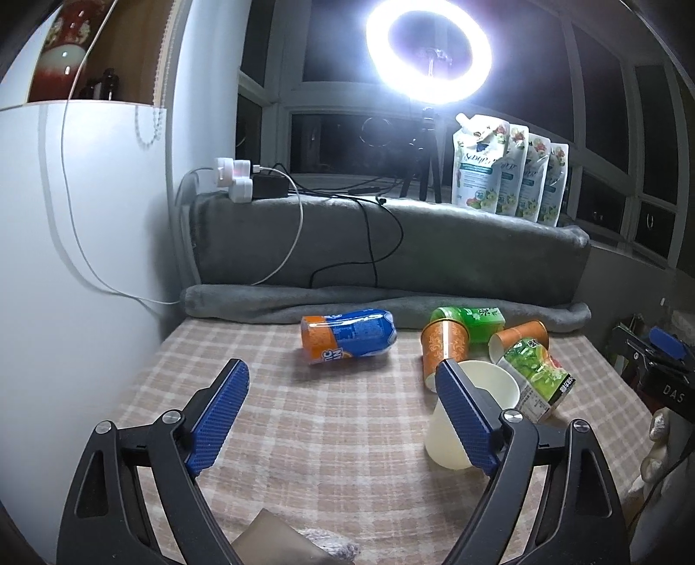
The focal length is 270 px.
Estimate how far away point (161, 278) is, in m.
0.42
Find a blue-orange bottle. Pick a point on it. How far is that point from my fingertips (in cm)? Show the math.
Where the fingertips would meet: pixel (342, 359), depth ≈ 13.1 cm
Blue-orange bottle: pixel (347, 339), depth ≈ 33.5 cm
Ahead = object depth − fingertip depth = 33.5 − 13.1 = 20.4 cm
Right of the fingertips ≈ 0.7 cm
Down from the fingertips ≈ 2.9 cm
Total distance = √(ahead² + right² + down²) = √(20.4² + 0.7² + 2.9²) = 20.6 cm
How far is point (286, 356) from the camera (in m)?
0.37
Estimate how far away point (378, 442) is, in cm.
24.7
